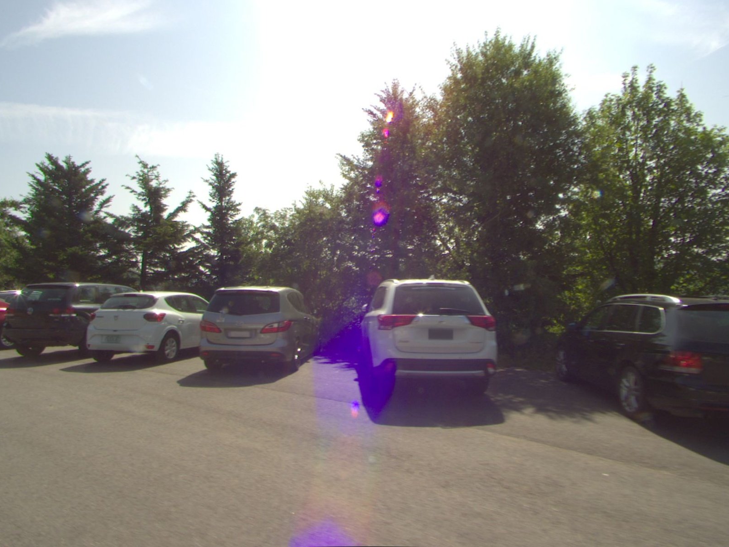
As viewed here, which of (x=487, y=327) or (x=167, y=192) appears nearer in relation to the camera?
(x=487, y=327)

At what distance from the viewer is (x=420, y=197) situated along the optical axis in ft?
51.6

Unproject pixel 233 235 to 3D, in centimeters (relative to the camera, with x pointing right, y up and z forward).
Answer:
(-710, 195, 2413)

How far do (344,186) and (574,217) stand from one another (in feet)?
25.7

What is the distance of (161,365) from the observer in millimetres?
8938

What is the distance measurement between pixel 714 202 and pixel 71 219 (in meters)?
25.5

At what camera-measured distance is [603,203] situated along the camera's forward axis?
13.6m

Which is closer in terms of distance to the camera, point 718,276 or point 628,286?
point 718,276

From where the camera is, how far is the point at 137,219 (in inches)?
904

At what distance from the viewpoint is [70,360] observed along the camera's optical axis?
973 centimetres

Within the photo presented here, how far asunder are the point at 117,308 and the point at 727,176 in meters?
16.0

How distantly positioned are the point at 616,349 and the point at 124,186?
79.7 ft

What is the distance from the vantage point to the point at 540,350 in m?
10.7

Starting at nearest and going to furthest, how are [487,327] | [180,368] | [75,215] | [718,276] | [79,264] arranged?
[487,327]
[180,368]
[718,276]
[79,264]
[75,215]

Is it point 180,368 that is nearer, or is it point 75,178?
point 180,368

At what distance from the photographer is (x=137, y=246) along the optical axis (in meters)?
23.2

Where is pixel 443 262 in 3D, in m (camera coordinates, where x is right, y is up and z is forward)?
(2.55, 0.34, 14.51)

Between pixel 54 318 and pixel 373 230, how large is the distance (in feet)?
27.3

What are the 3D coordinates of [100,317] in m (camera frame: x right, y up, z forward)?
(-5.48, -0.87, 9.23)

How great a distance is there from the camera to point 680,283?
14.4 metres

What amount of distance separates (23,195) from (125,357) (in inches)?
890

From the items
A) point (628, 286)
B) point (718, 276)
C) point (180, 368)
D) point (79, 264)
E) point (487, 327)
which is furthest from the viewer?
point (79, 264)

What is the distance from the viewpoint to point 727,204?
507 inches
